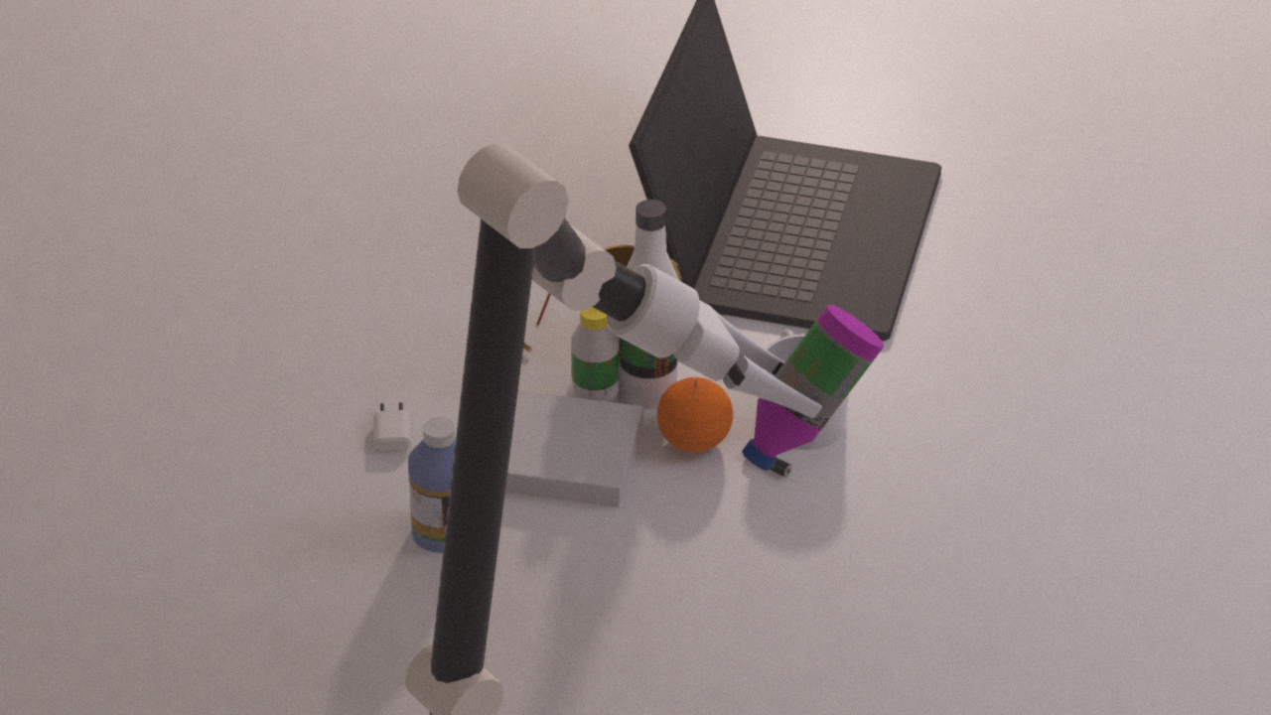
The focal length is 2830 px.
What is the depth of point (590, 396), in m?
2.866
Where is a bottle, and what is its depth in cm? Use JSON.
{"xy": [431, 483], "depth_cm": 266.3}
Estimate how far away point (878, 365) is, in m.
2.949
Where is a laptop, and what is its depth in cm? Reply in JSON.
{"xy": [773, 200], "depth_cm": 315.8}
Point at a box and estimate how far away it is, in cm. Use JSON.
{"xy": [573, 448], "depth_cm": 280.2}
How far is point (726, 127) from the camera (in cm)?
316.5
